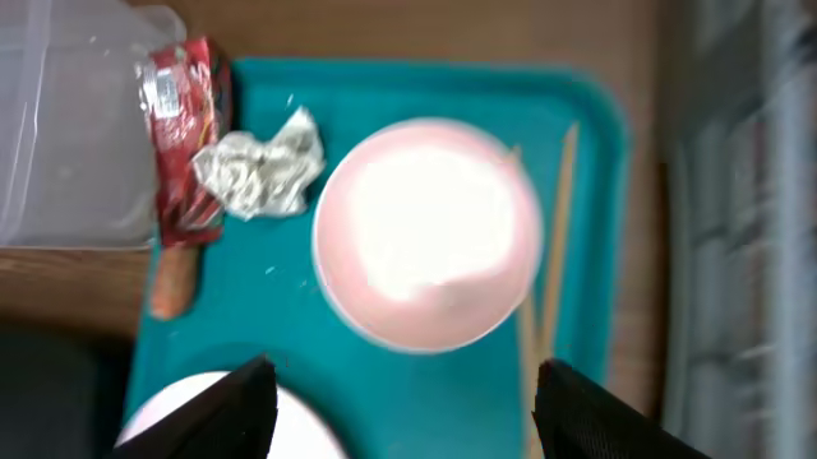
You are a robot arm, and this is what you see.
If the red wrapper were slid straight up to the top edge of the photo, would it still be in the right half?
A: yes B: no
Answer: B
Which direction, left or right, would you tug the red wrapper to get it nearer the middle of the image?
A: right B: left
Answer: A
In normalised coordinates running from -1 at the left edge to +1 at the right edge, is the dish rack located at (738, 68)'s horizontal coordinate negative or positive?
A: positive B: negative
Answer: A
